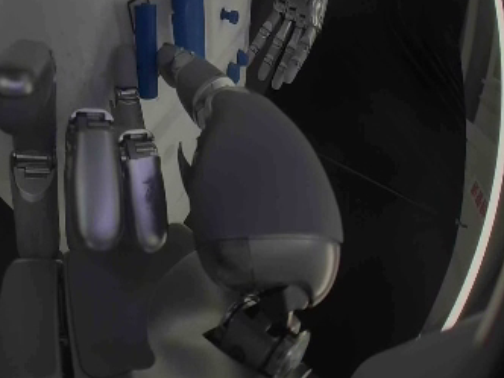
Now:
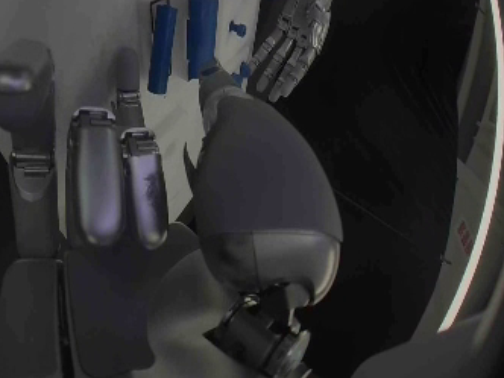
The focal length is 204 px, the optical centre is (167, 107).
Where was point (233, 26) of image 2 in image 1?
[224, 14]
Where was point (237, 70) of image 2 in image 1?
[234, 59]
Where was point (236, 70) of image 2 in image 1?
[232, 60]
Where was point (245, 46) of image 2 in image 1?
[239, 33]
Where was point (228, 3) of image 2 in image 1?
out of view
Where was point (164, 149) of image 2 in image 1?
[163, 150]
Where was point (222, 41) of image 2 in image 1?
[214, 31]
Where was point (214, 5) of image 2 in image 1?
out of view
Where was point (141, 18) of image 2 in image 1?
[123, 20]
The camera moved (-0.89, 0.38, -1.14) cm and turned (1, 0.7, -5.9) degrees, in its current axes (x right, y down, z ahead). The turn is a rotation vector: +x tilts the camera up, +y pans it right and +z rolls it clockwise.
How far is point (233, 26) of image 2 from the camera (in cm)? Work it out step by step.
Same point in image 1: (224, 14)
Lens distortion: too large to triangulate
Estimated depth ≈ 28.2 cm
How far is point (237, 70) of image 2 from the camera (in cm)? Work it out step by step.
Same point in image 1: (234, 59)
Lens distortion: too large to triangulate
Estimated depth ≈ 37.4 cm
